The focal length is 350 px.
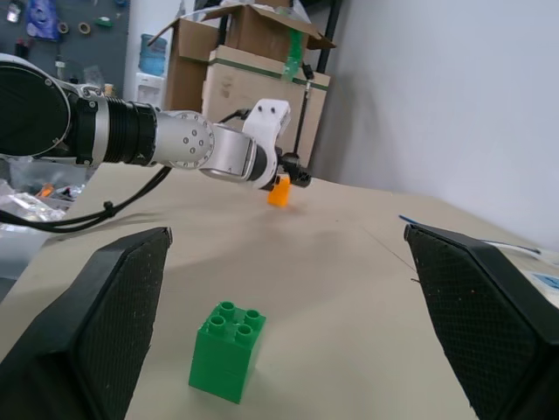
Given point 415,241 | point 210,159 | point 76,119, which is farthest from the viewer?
point 210,159

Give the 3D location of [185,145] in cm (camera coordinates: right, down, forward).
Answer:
(-8.4, -6.0, 33.0)

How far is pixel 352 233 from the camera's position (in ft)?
1.635

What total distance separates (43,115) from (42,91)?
0.016 metres

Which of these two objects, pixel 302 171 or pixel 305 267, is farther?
pixel 302 171

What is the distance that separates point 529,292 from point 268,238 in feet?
1.163

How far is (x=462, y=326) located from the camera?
0.245 ft

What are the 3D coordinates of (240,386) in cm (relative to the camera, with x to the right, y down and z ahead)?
(-1.8, 9.7, 18.6)

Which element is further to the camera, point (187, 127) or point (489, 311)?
point (187, 127)

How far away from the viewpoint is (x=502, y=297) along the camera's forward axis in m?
0.063

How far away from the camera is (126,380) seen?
71 millimetres

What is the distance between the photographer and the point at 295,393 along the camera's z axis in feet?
0.676

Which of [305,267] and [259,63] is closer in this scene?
[305,267]

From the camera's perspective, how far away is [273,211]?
0.514 m

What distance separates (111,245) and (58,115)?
0.715 feet

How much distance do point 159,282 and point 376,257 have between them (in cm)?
37.5

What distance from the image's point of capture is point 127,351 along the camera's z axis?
0.071 meters

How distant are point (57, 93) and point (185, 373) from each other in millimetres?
210

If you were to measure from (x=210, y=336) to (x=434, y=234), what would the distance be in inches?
5.33

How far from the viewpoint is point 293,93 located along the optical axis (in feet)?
4.223

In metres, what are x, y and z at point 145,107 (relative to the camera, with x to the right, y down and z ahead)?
(-0.115, -0.091, 0.308)

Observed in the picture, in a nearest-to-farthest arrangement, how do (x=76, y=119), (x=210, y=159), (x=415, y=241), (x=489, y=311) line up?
(x=489, y=311) → (x=415, y=241) → (x=76, y=119) → (x=210, y=159)

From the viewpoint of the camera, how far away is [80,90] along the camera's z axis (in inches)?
10.75
